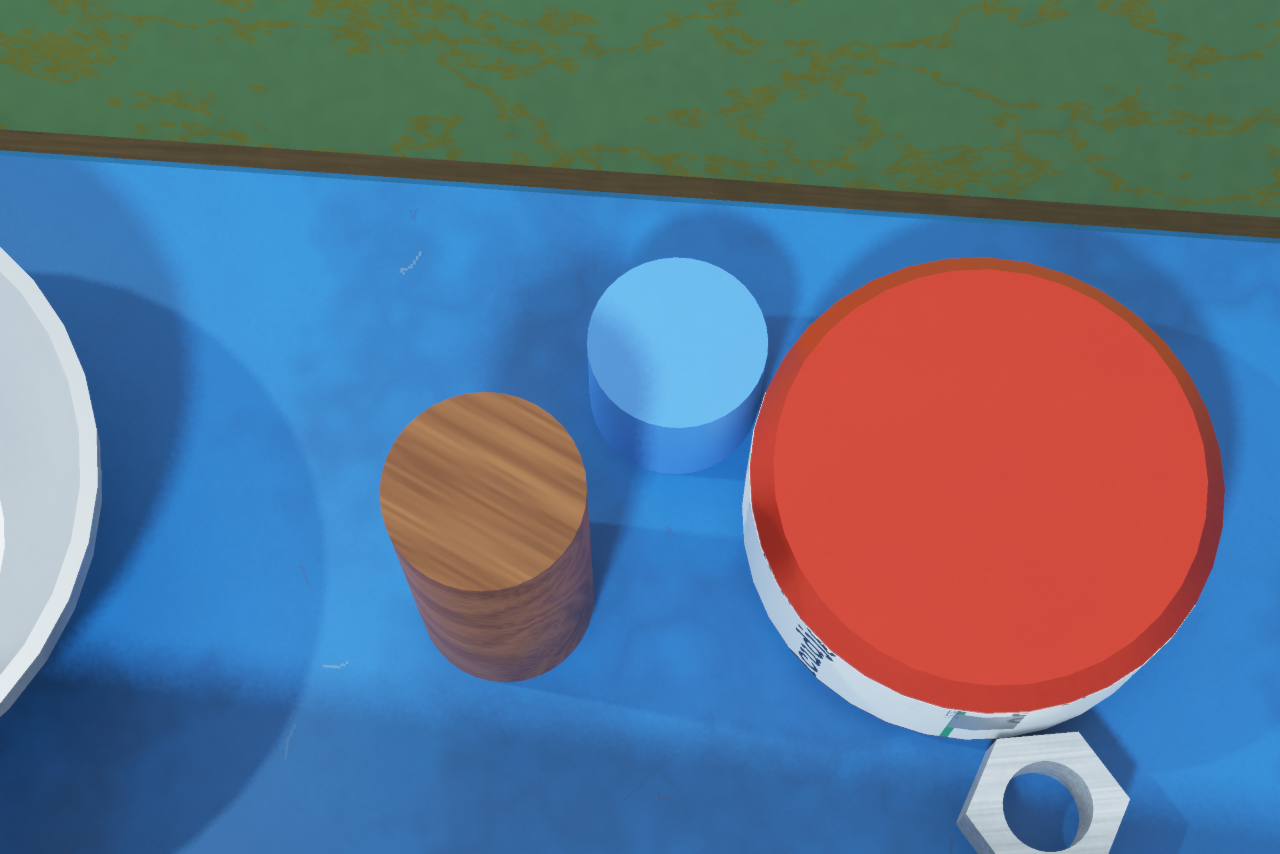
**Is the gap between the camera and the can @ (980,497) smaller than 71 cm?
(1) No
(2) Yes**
2

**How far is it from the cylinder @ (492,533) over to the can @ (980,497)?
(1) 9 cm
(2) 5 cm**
1

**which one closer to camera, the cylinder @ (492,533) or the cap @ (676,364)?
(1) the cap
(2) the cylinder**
2

